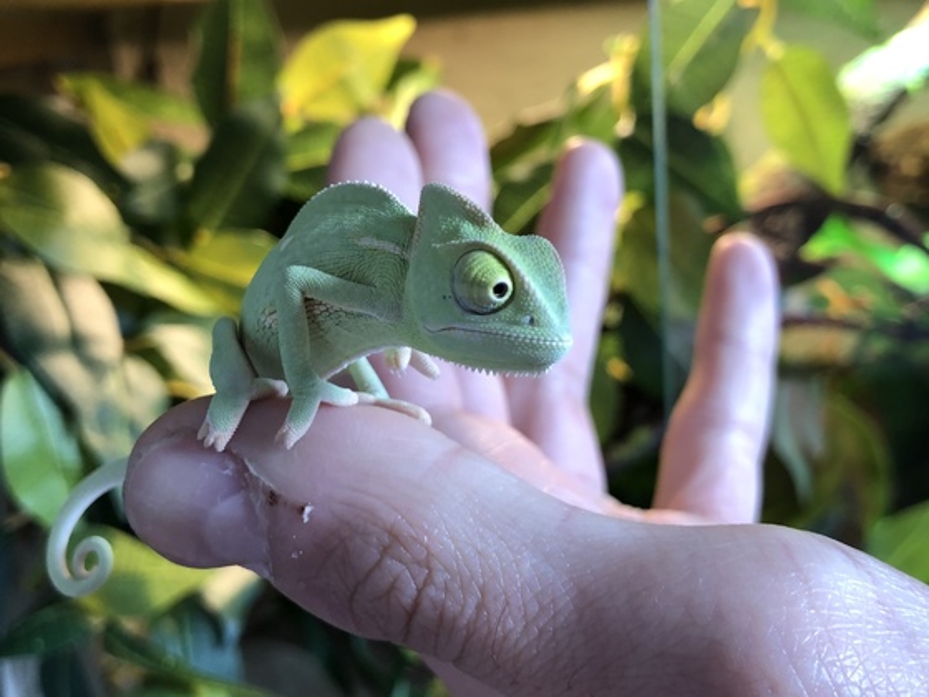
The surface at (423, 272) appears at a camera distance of 0.16m.
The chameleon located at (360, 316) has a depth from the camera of 0.18m.
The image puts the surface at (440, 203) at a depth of 0.17m.
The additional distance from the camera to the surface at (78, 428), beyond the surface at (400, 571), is 0.08m.
